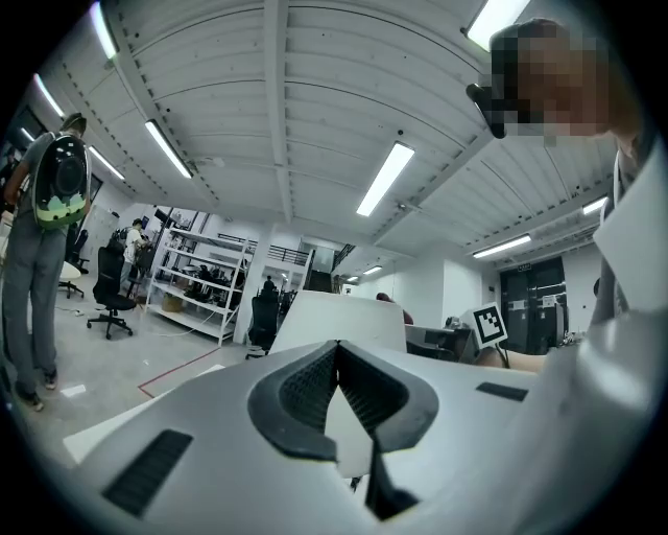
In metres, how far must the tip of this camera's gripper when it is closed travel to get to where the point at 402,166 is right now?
1.683

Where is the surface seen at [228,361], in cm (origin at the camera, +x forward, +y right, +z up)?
(175.8, -150.1, -134.2)

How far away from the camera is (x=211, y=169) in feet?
7.072

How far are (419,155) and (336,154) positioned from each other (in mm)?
1002

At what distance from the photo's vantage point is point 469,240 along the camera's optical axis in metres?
2.780

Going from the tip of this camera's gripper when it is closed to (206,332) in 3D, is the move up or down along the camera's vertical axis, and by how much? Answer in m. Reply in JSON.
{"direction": "down", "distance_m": 1.080}

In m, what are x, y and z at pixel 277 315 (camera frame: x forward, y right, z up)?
(2.377, -0.930, -0.795)

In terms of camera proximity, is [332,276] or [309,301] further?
[332,276]

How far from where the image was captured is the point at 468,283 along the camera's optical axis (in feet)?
9.275

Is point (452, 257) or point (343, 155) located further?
point (452, 257)

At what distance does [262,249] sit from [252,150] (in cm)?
187.3

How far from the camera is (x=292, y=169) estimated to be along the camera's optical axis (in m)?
1.976

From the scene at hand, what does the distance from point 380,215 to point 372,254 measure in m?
1.934

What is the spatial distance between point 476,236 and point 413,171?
2.140 m

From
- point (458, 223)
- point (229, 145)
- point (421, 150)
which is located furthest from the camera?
point (458, 223)

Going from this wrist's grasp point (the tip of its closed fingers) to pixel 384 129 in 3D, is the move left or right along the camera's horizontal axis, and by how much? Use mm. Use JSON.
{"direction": "right", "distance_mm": 510}

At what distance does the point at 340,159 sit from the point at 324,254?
12.999ft

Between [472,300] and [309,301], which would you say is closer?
[309,301]

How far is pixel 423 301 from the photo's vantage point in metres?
3.119

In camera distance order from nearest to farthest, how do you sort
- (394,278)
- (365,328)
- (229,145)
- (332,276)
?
(365,328) < (229,145) < (394,278) < (332,276)

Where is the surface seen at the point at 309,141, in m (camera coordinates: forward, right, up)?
(1.621, -0.314, 1.515)

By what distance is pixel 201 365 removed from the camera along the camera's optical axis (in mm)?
1415

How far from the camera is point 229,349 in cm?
211.3

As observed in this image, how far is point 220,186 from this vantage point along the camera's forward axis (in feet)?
8.611

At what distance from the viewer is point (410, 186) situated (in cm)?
198.4

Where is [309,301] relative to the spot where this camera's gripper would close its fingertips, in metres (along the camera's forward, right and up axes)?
(0.063, -0.037, 0.013)

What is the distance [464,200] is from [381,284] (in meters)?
3.538
